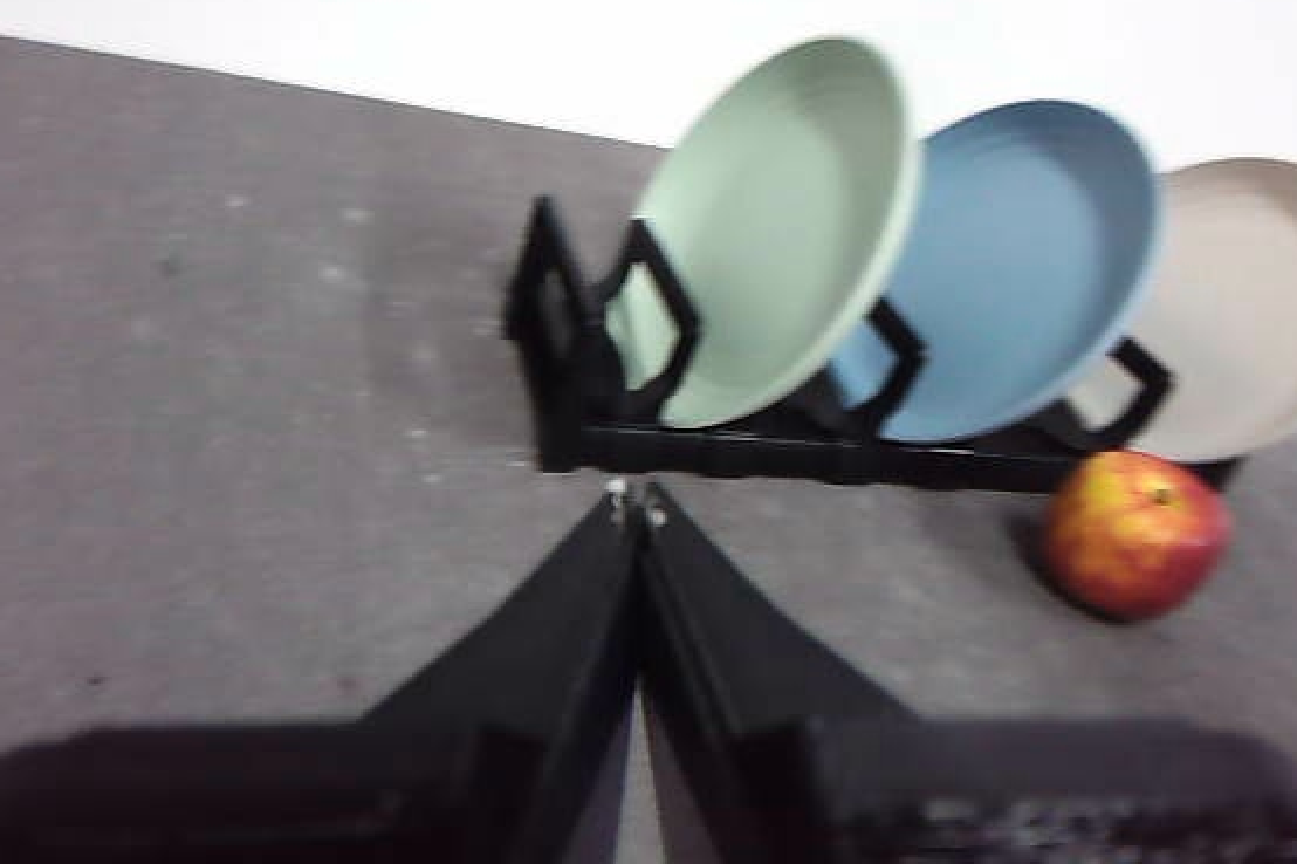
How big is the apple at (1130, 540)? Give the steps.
Physical size ≈ 7.5 cm
Edges: (1096, 609), (1169, 463)
Apparent size = √((1169 - 1096)² + (609 - 463)²) = 163 px
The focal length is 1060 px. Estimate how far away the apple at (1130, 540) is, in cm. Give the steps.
Depth = focal length · physical size / apparent size = 1060 · 7.5 / 163 = 48.8 cm
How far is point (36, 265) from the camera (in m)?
0.488
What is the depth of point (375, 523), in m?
0.409
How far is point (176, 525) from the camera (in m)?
0.380
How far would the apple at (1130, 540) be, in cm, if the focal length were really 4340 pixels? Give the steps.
Depth = focal length · physical size / apparent size = 4340 · 7.5 / 163 = 199.7 cm
